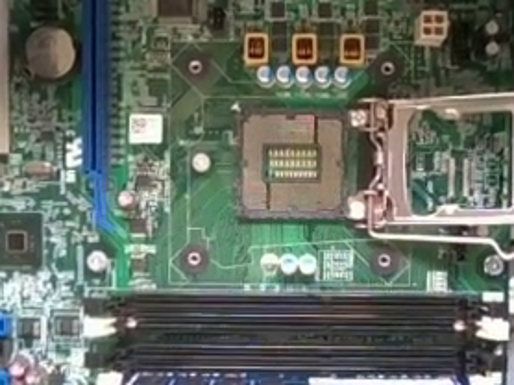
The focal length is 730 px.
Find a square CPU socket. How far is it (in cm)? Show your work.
Location: (287, 163)
Edges: (293, 113), (293, 217)
Size in the image = 217 - 113 = 104 px
Physical size: about 4.1 cm
Distance from the camera = focal length * physical size / size in the image = 730 * 4.1 / 104 = 28.8 cm
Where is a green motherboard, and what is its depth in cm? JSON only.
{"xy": [206, 174], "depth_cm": 29.1}
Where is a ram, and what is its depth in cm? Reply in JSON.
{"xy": [300, 378], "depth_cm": 27.8}
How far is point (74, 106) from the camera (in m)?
0.291
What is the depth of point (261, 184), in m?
0.289
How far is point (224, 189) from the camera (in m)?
0.291
